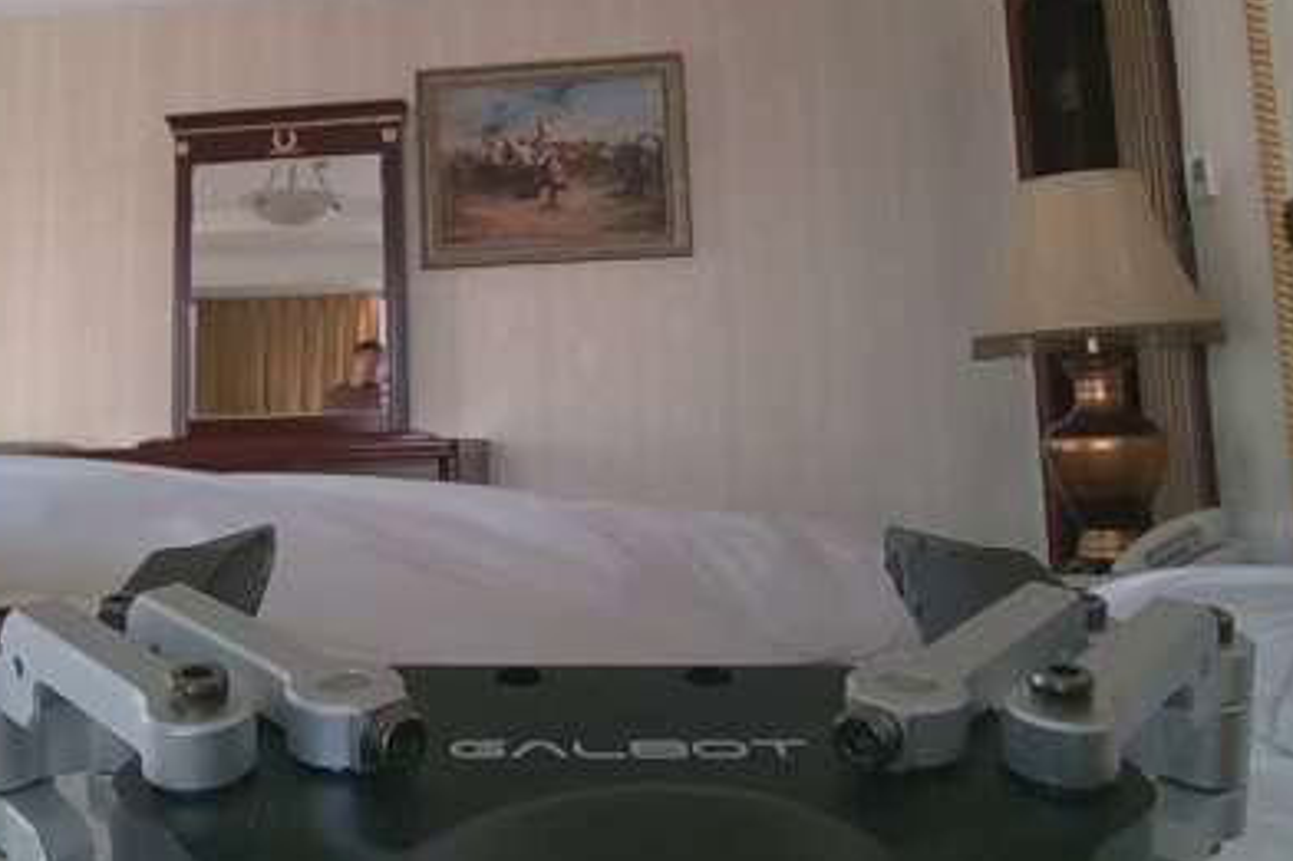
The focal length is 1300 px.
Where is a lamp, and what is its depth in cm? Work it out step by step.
Pixel: (1096, 272)
Edges: (1020, 184), (1163, 470)
Apparent size = sqrt((1163 - 1020)**2 + (470 - 184)**2) = 320 px
Physical size ~ 56.4 cm
Depth = focal length * physical size / apparent size = 1300 * 56.4 / 320 = 229.1 cm
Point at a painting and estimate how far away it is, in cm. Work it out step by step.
Pixel: (559, 156)
Edges: (422, 169), (685, 155)
Apparent size = sqrt((685 - 422)**2 + (169 - 155)**2) = 263 px
Physical size ~ 77.1 cm
Depth = focal length * physical size / apparent size = 1300 * 77.1 / 263 = 381.1 cm
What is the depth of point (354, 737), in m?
0.153
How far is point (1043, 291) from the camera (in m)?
2.291
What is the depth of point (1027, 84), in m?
3.488
